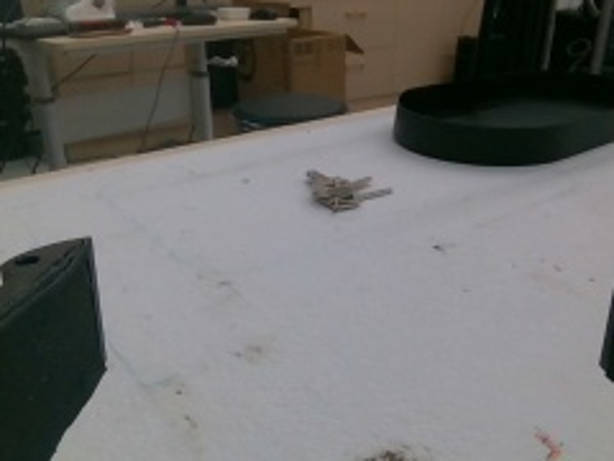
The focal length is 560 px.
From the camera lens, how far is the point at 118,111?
2.011m

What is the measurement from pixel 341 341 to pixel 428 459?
0.210 feet

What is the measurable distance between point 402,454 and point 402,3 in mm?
3329

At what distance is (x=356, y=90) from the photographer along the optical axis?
317.9 centimetres

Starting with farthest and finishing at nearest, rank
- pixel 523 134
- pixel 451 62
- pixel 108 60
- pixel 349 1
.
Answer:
pixel 451 62 > pixel 349 1 > pixel 108 60 > pixel 523 134

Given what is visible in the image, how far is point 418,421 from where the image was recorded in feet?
0.604

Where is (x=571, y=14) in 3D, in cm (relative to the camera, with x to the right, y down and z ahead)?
(160.4, -131.1, 339.0)

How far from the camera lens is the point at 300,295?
0.839 feet

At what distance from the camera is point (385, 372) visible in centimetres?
20.6

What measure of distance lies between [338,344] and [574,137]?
30.9cm

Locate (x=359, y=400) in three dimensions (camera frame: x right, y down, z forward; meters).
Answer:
(0.018, 0.059, 0.193)

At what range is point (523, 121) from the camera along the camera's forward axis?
21.25 inches

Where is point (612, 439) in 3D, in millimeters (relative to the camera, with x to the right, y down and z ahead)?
(98, 67, 177)

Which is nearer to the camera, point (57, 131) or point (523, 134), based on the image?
point (523, 134)

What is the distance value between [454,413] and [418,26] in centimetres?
339.8

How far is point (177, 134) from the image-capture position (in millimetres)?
2179

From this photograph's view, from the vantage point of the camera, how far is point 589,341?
22.4 cm

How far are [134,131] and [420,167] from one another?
183.7 centimetres

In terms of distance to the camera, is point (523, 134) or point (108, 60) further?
point (108, 60)

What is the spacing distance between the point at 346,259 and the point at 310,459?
0.131 meters

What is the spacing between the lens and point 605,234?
12.34 inches

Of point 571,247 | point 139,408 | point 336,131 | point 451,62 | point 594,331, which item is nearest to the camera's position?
point 139,408

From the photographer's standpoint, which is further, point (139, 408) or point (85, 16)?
point (85, 16)
